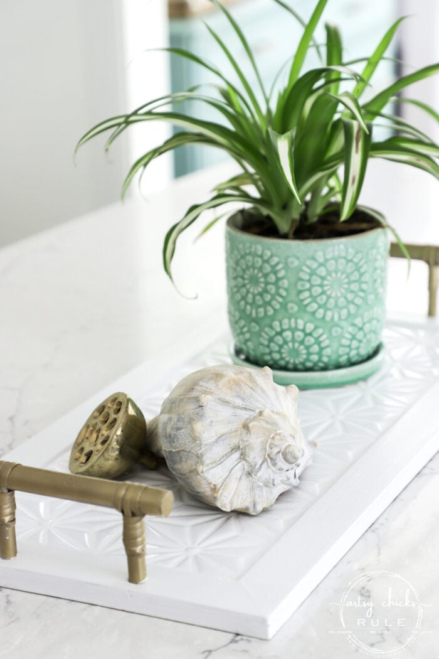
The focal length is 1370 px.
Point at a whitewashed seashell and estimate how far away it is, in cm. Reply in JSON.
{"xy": [232, 437], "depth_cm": 92.4}
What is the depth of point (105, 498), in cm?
85.4
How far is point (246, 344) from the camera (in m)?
1.143
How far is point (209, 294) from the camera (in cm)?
143.7
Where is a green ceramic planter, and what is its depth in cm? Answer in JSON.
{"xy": [306, 298], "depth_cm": 110.2}
